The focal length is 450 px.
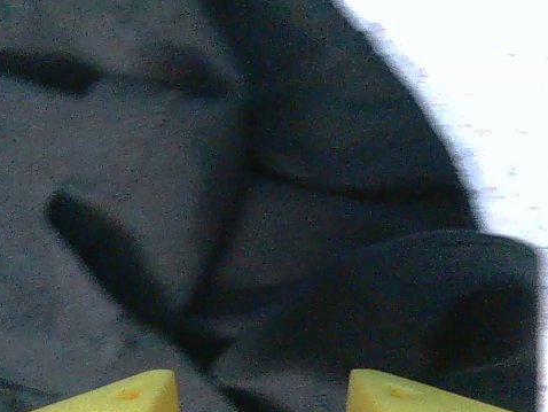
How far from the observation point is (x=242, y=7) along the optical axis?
14.9 centimetres

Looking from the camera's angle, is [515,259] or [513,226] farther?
[513,226]

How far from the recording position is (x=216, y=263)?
5.31 inches

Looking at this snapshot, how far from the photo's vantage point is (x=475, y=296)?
0.12m

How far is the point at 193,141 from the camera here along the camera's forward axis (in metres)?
0.12

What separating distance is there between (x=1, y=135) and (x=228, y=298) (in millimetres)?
87

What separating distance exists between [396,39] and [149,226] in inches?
3.85

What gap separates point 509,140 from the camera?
14.2 cm

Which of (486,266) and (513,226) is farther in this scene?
(513,226)

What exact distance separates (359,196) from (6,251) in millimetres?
116

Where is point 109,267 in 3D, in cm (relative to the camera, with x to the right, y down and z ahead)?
(-4.9, 1.9, 13.2)

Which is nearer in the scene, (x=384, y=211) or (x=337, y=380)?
(x=337, y=380)

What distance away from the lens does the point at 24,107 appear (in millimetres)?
133

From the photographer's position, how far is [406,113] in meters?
0.15

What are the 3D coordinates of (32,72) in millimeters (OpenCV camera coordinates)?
(-77, -42, 141)

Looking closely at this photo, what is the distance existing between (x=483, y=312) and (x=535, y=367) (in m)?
0.02

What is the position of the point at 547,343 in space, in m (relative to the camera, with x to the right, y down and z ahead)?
(0.085, 0.043, 0.141)

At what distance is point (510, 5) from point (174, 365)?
14.7cm

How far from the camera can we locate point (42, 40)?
138mm

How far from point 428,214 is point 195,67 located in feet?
0.27

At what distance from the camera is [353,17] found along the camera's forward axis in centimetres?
15.1
